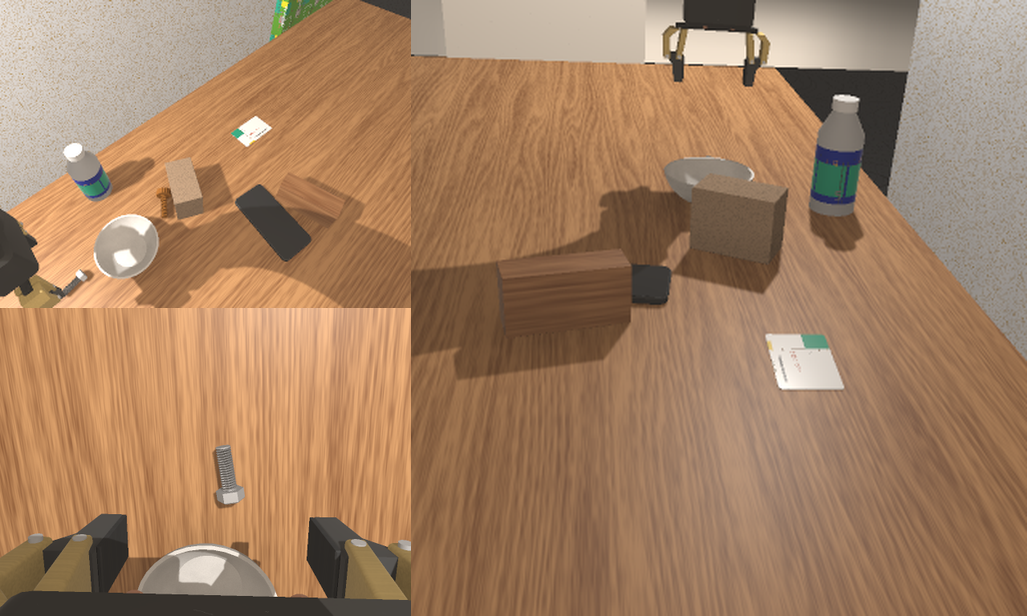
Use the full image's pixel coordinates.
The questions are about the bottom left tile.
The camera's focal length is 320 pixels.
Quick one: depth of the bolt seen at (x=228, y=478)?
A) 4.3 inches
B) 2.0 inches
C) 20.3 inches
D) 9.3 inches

D) 9.3 inches

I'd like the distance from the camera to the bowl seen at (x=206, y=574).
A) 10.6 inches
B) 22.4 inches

A) 10.6 inches

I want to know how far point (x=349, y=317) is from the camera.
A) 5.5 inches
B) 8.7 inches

B) 8.7 inches

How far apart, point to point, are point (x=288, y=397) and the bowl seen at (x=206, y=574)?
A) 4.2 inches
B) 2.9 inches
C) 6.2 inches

C) 6.2 inches

